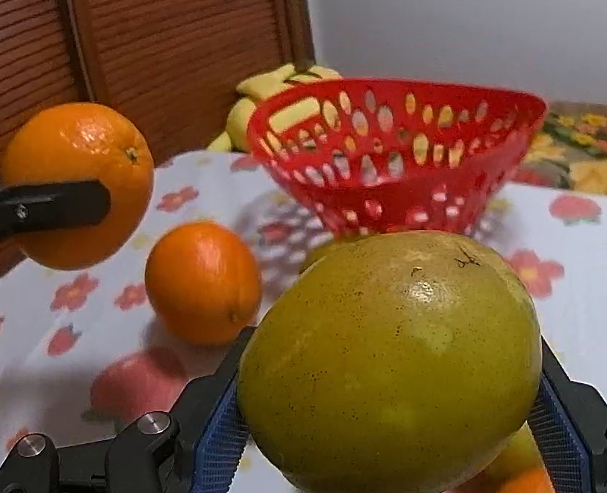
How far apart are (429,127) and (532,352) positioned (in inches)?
15.23

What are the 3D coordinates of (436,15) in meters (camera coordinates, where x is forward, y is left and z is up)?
(1.908, -0.608, 1.123)

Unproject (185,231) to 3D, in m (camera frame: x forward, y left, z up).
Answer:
(0.282, 0.076, 0.009)

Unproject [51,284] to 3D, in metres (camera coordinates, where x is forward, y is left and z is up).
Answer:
(0.406, 0.258, -0.041)

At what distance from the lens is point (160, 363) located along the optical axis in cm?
29.7

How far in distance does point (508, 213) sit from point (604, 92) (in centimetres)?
189.5

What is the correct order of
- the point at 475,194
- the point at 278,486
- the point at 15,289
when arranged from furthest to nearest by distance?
the point at 15,289, the point at 475,194, the point at 278,486

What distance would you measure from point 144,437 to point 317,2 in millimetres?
2513

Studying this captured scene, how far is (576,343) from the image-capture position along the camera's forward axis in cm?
23.5

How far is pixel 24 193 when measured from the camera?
0.152 m

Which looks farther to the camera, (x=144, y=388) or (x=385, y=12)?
(x=385, y=12)

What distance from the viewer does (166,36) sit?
97.3 cm

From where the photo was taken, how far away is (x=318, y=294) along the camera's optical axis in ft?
0.286

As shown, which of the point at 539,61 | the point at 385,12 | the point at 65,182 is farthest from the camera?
the point at 385,12

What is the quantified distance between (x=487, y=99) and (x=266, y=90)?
0.818m

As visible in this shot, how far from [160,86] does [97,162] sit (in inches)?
36.55

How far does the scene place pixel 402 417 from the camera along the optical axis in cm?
7.3

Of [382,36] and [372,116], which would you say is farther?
[382,36]

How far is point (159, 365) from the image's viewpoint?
296 mm

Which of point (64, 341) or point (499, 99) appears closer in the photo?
point (64, 341)

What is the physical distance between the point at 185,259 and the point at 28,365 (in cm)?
18.9

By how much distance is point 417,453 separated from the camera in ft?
0.240

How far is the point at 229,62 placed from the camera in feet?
3.847
